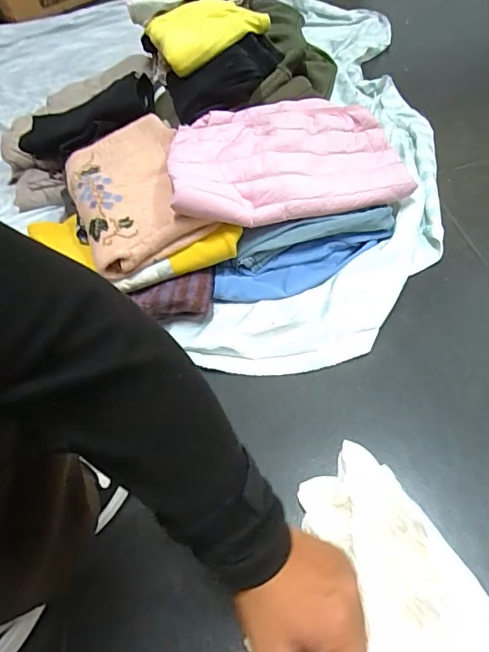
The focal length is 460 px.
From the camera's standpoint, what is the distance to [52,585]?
439mm

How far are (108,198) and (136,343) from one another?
1.630 feet

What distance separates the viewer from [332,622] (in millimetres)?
317

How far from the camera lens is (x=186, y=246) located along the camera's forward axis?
0.672 meters

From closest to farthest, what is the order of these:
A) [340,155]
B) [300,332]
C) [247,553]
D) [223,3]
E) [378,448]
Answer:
[247,553] → [378,448] → [300,332] → [340,155] → [223,3]

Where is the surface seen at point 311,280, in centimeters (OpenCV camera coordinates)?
(10.5, -7.2, 70.7)

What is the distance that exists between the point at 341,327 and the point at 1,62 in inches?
64.81

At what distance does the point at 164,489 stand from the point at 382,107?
3.058 feet

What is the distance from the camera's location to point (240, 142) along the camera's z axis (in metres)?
0.698

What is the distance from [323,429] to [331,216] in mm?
308

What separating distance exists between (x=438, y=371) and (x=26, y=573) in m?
0.472

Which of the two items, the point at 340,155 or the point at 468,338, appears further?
the point at 340,155

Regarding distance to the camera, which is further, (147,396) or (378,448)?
(378,448)

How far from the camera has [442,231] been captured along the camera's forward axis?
2.278 ft

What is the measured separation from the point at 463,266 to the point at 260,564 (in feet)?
1.741

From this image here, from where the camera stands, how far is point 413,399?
56.4 cm

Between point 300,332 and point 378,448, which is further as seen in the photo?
point 300,332

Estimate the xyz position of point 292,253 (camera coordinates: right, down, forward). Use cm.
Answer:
(7.5, -11.2, 69.8)

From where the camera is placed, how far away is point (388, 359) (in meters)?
0.595

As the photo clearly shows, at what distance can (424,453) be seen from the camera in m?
0.531

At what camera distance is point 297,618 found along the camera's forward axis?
1.058ft

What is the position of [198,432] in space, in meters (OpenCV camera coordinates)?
(-0.027, 0.064, 0.290)

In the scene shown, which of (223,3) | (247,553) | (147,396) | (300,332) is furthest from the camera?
(223,3)
